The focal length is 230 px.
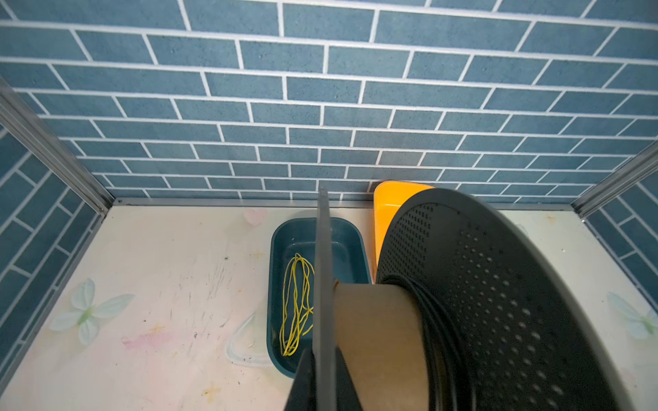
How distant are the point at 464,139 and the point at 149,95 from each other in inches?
22.51

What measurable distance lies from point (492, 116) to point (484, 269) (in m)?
0.463

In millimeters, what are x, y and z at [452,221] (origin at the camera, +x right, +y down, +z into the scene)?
(62, -1, 107)

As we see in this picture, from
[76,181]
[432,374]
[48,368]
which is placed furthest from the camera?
[76,181]

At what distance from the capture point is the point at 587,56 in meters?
0.350

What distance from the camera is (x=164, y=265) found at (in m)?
0.444

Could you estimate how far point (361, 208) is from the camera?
0.548 metres

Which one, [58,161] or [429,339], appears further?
[58,161]

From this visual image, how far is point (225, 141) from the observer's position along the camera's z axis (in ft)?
1.462

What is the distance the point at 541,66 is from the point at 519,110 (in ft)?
0.225

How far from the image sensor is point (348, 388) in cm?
6.4

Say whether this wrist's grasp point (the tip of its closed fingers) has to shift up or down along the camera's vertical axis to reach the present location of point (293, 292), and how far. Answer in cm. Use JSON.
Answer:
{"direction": "down", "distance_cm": 6.4}

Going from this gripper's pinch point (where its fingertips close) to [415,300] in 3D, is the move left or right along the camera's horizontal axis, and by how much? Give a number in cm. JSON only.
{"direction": "right", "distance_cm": 5.1}

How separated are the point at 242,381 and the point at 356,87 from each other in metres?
0.465

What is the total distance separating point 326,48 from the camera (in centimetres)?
33.1

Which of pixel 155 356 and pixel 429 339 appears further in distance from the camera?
pixel 155 356

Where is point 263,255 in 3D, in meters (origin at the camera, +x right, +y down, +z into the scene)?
(-0.115, 0.059, 0.466)

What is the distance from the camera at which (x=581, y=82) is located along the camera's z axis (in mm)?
378

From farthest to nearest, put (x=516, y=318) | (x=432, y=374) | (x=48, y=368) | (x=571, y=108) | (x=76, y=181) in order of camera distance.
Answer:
(x=76, y=181) → (x=571, y=108) → (x=48, y=368) → (x=432, y=374) → (x=516, y=318)

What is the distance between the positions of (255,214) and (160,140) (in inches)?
8.68

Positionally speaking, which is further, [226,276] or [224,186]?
[224,186]

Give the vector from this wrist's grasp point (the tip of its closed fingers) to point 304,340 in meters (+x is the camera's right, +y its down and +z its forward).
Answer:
(-0.024, 0.127, 0.287)

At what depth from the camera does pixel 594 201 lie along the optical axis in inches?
22.92

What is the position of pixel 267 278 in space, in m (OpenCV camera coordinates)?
(-0.100, 0.097, 0.440)

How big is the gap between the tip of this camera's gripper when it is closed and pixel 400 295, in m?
0.055

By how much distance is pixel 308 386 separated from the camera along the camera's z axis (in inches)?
2.53
